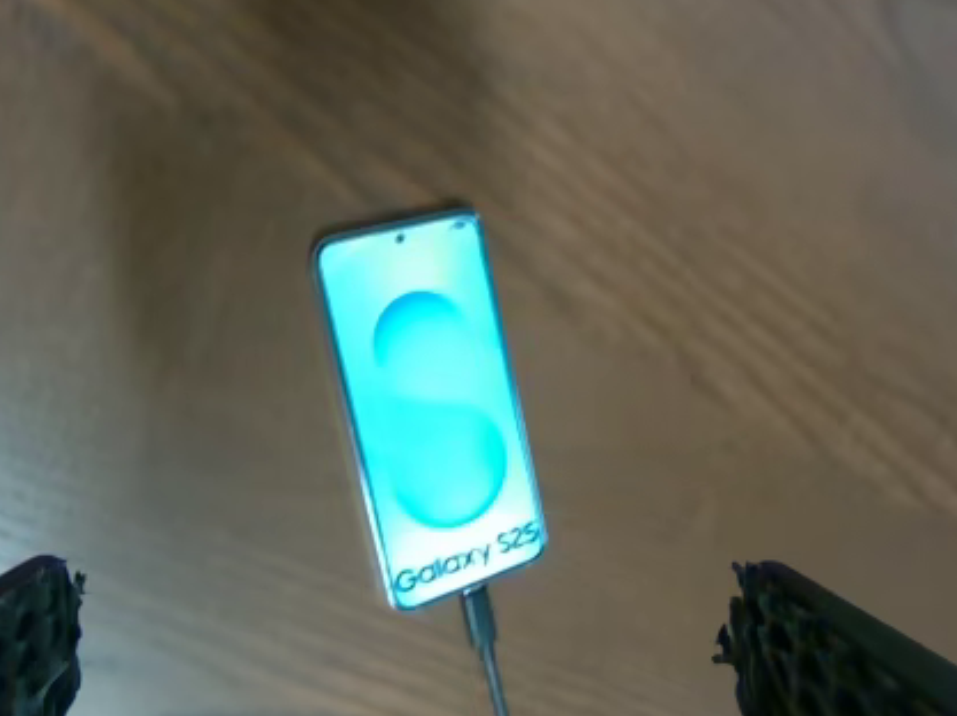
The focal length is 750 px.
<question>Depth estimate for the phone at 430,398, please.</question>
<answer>28.7 cm</answer>
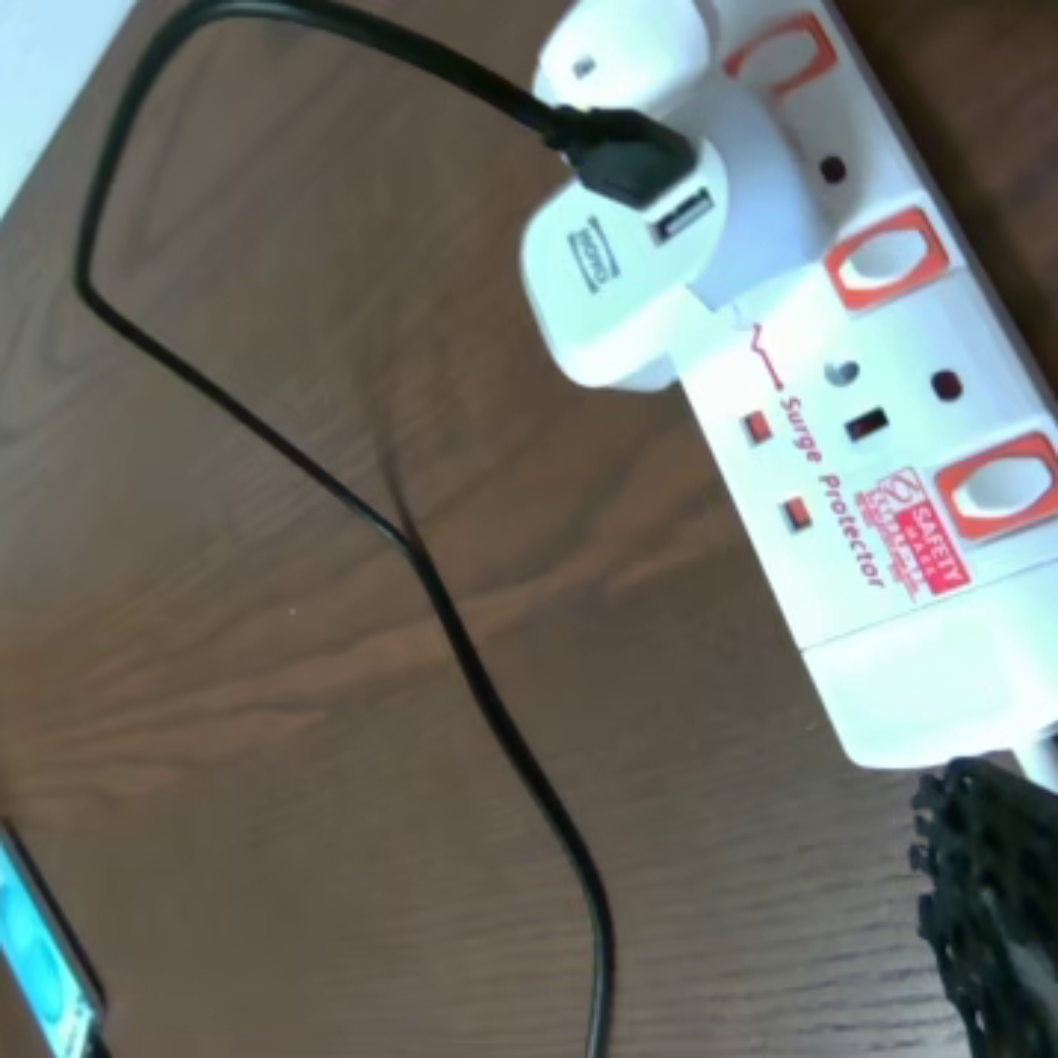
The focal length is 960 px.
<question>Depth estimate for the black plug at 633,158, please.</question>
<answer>18.6 cm</answer>
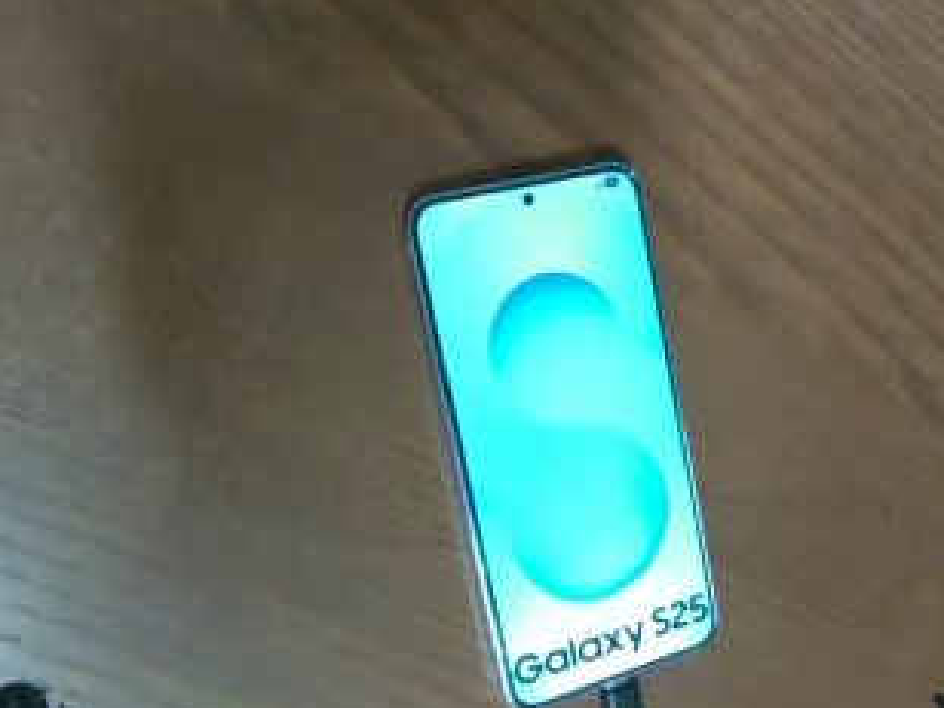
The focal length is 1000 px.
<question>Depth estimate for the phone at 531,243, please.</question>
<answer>27.2 cm</answer>
